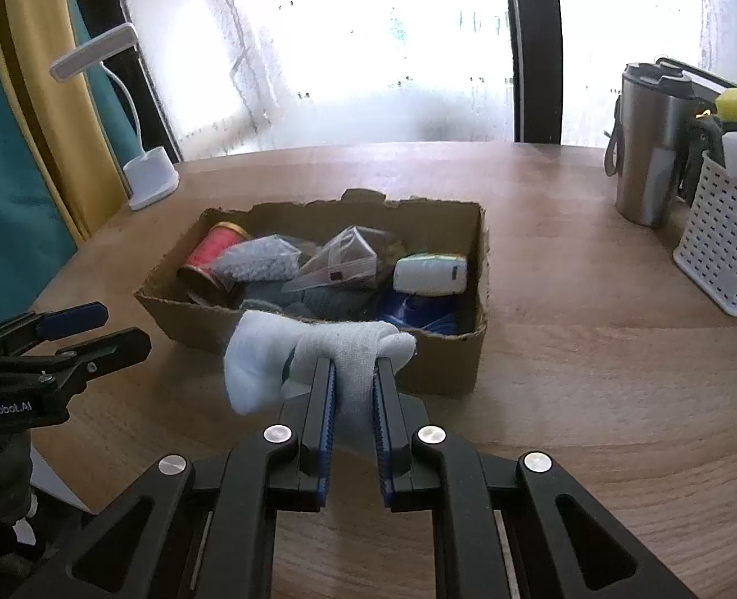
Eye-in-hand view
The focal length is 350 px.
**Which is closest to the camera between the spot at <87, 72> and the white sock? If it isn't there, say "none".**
white sock

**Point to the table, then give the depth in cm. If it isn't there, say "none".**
<582, 375>, 20.5cm

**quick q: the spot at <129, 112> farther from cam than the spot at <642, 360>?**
Yes

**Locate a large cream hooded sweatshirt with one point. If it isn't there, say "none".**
none

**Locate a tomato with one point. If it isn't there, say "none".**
none

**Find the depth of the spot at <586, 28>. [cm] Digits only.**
31.1

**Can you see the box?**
Yes

